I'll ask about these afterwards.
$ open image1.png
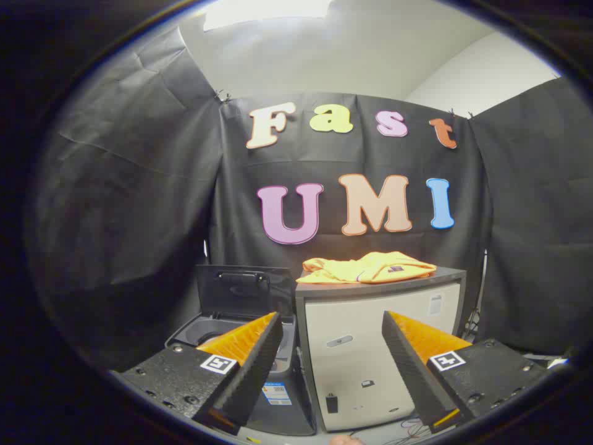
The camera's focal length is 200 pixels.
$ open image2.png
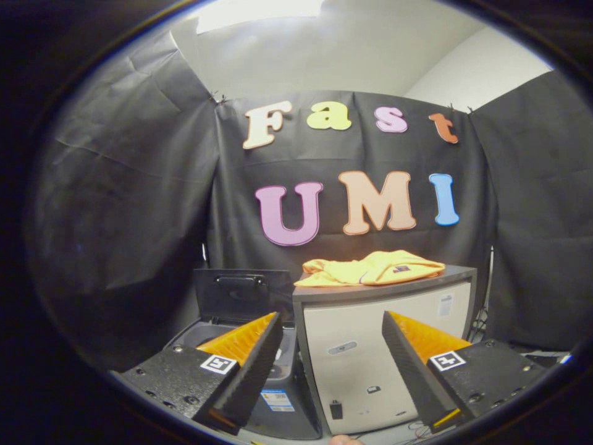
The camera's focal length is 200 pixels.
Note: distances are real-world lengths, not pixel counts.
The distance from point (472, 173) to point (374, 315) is 107 centimeters.
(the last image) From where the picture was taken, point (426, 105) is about 86 centimeters away.
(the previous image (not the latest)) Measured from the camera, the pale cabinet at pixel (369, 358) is 33 centimeters away.
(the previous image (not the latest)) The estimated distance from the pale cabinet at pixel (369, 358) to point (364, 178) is 81 centimeters.
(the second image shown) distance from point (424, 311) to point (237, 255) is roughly 80 centimeters
